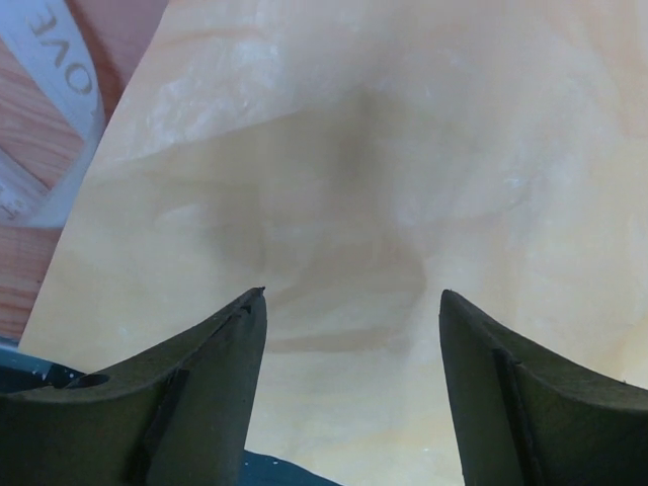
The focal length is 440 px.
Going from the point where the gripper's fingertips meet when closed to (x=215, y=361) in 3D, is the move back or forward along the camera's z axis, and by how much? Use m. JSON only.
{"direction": "back", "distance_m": 0.054}

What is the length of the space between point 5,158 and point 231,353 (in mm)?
107

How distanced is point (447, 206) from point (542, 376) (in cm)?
9.5

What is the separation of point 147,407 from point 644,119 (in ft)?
0.604

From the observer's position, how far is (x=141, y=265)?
0.164 meters

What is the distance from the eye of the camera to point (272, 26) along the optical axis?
0.140 metres

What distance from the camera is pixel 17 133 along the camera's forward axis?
147 mm

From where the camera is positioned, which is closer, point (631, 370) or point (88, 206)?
point (88, 206)

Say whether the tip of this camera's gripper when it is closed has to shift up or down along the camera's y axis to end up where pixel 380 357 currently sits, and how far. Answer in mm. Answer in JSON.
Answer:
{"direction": "down", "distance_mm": 30}

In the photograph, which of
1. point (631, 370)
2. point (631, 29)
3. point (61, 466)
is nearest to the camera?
point (61, 466)

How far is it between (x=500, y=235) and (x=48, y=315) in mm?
174

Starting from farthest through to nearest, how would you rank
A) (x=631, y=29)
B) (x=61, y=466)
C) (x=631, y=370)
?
1. (x=631, y=370)
2. (x=631, y=29)
3. (x=61, y=466)

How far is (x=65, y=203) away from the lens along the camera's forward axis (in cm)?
15.6

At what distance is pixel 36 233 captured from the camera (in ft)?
0.520

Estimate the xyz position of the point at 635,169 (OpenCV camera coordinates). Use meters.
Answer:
(0.121, -0.029, 0.160)

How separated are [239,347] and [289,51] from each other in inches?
3.69

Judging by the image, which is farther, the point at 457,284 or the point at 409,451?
the point at 409,451

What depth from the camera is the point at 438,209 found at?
0.162 m

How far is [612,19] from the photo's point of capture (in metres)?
0.142

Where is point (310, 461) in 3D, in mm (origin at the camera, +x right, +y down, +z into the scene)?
(-6, 99, 198)

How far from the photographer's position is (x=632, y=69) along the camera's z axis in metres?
0.148

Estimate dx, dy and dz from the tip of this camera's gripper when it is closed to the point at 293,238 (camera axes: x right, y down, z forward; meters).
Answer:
(-0.021, -0.021, 0.015)

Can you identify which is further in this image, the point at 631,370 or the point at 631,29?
the point at 631,370

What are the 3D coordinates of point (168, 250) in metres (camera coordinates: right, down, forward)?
(-0.056, 0.003, 0.163)

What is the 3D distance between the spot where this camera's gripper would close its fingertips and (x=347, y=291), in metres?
0.023

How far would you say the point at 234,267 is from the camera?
0.546ft
